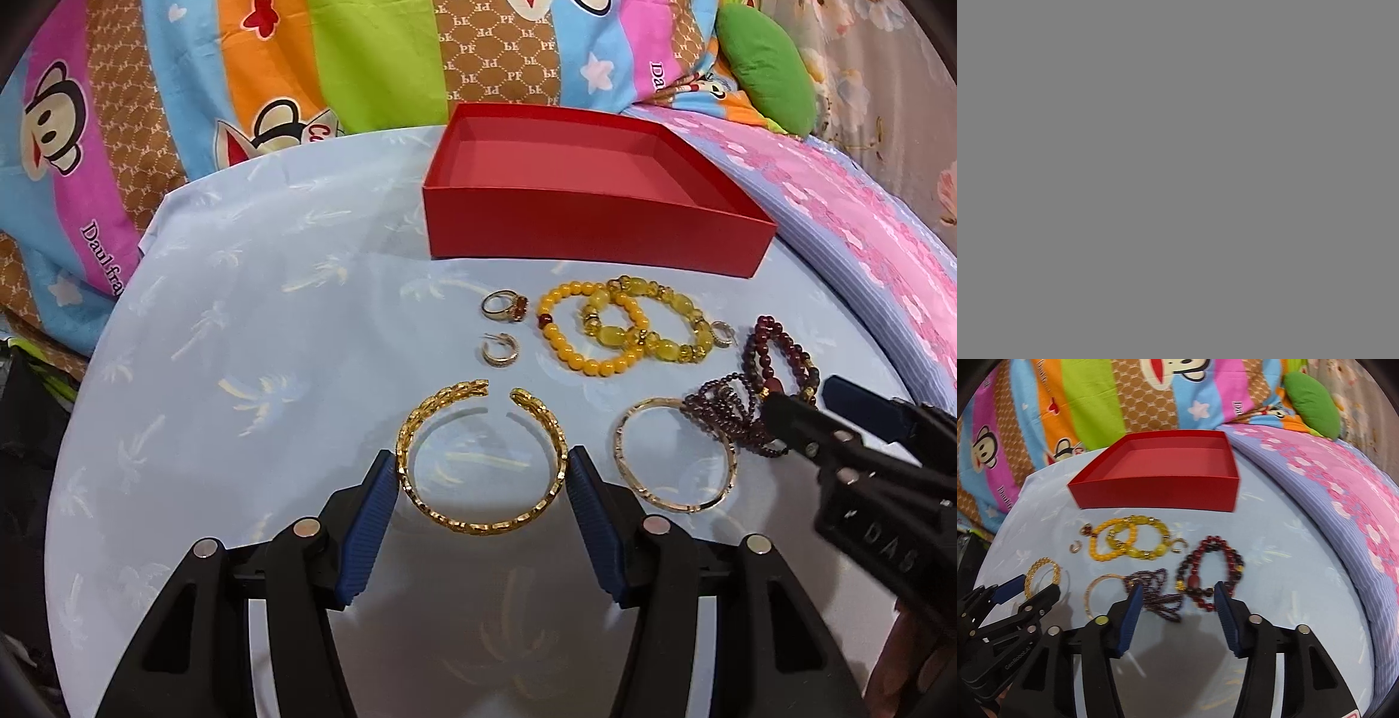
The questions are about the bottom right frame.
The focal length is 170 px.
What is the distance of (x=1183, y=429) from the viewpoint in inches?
15.13

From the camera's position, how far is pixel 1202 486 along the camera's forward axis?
0.188 metres

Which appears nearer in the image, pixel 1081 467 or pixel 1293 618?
pixel 1293 618

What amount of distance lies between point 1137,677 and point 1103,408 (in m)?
0.539

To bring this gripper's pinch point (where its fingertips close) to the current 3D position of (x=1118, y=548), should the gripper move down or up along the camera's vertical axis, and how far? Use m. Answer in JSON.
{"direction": "up", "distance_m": 0.033}

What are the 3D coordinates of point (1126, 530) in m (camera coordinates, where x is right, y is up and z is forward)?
(-0.066, 0.019, 0.207)

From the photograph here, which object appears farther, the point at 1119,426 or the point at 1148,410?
the point at 1119,426

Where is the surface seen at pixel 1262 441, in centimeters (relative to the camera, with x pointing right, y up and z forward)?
(18.9, 23.3, 30.3)

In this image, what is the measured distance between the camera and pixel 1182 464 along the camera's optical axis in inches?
12.13

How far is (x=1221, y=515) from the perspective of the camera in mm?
210

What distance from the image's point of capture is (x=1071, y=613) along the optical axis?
0.139 metres

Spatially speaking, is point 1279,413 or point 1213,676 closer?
point 1213,676

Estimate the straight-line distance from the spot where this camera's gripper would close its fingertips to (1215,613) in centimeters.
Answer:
3.8

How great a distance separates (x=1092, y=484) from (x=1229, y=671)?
10.23 inches

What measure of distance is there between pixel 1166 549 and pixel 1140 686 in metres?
0.135

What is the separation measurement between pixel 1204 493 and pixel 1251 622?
0.520 feet

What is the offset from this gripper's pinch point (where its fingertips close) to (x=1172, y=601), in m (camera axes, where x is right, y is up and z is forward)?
(-0.007, -0.012, 0.012)

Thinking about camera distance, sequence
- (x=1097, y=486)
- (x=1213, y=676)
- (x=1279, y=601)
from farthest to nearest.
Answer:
(x=1097, y=486), (x=1279, y=601), (x=1213, y=676)

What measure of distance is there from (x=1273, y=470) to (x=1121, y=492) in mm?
245

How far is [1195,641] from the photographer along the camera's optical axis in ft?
0.400

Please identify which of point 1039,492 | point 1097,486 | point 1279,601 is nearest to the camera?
point 1279,601

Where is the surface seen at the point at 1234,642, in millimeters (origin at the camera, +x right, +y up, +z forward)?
(26, -46, 67)

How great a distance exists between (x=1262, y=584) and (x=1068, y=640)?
6.30 inches

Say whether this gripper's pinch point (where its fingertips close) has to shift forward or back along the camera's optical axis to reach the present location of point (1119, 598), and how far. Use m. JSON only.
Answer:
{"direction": "forward", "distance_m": 0.021}

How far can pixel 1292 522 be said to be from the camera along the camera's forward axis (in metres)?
0.194

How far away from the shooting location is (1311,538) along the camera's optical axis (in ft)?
0.573

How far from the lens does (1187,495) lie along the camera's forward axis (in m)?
0.202
